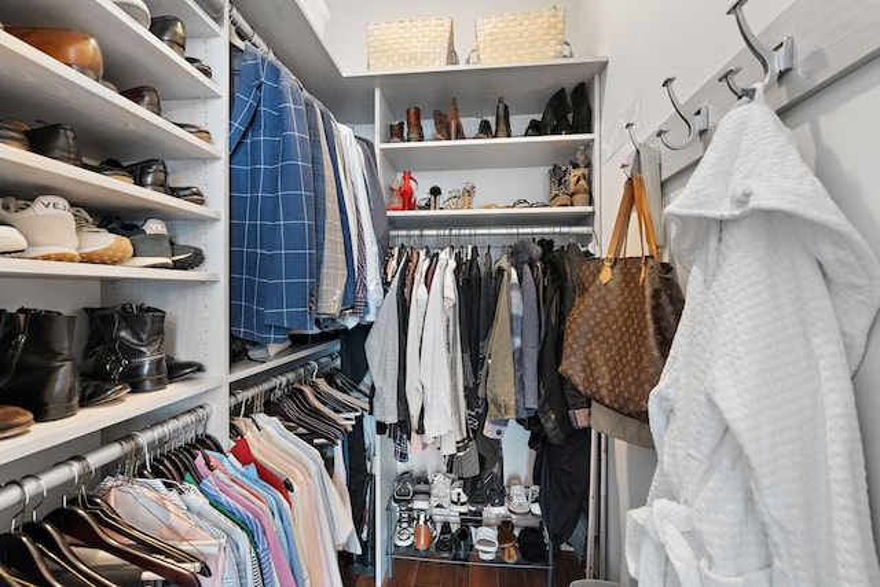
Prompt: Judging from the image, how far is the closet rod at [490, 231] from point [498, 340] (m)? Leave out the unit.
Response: 0.60

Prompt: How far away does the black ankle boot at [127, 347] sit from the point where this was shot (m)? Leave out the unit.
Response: 1.04

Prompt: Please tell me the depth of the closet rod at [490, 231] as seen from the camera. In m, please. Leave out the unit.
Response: 2.18

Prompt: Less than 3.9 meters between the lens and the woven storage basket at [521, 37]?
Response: yes

